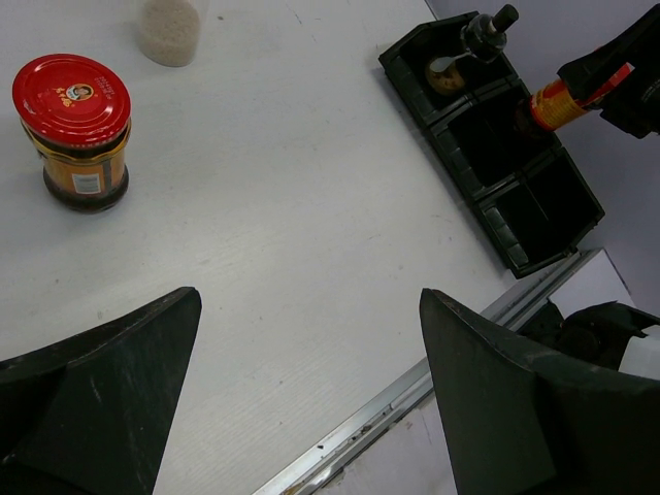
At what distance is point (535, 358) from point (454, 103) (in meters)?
0.517

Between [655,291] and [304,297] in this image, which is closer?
[304,297]

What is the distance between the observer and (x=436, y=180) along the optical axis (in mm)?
572

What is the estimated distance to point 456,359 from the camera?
4.35 inches

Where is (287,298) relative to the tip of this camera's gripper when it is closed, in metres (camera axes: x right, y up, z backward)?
(-0.031, -0.032, -0.276)

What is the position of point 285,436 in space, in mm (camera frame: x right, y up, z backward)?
(-35, -177, -385)

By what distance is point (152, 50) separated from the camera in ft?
1.387

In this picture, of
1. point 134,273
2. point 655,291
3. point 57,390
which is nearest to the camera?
point 57,390

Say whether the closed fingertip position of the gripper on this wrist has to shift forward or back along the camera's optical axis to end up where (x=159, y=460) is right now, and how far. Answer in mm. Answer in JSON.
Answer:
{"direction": "back", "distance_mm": 33}

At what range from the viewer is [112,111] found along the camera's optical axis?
0.870ft

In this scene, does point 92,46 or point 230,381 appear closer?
point 230,381

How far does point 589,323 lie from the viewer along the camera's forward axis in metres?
0.441

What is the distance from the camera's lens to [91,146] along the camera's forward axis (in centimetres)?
26.1

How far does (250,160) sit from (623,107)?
15.89 inches

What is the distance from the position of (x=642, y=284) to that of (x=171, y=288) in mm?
738

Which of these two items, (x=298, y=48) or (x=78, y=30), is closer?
(x=78, y=30)

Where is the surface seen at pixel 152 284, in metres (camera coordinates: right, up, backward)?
(-0.157, -0.030, -0.372)

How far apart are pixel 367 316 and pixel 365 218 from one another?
0.121 metres

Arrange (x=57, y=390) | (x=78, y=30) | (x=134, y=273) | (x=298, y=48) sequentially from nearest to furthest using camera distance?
(x=57, y=390) < (x=134, y=273) < (x=78, y=30) < (x=298, y=48)

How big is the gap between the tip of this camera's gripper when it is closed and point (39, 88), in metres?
0.230

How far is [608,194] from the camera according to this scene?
25.74 inches

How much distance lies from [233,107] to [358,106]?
175 millimetres

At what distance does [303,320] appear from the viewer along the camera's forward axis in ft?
1.398

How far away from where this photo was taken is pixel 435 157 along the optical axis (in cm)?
58.5

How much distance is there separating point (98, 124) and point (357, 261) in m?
0.300

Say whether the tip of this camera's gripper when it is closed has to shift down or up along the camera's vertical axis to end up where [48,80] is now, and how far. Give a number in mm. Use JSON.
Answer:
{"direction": "up", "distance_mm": 124}

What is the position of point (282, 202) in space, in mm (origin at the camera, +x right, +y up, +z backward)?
(-45, 55, -456)
